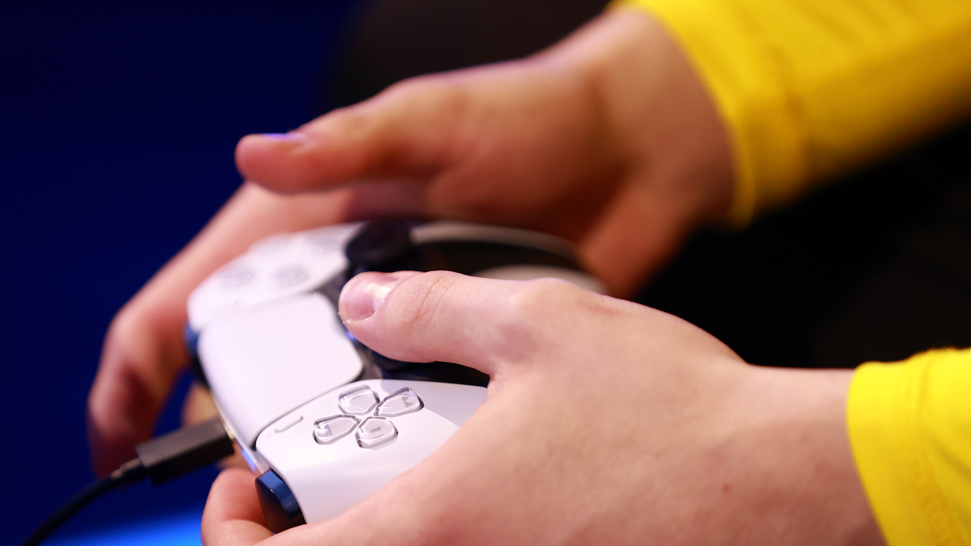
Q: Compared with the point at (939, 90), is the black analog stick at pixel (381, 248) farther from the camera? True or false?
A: false
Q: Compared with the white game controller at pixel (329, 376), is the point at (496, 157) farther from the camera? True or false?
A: true
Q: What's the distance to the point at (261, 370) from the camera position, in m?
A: roughly 0.250 m
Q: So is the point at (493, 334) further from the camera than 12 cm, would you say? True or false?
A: true
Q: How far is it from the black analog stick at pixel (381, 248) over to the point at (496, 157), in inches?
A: roughly 2.7 in
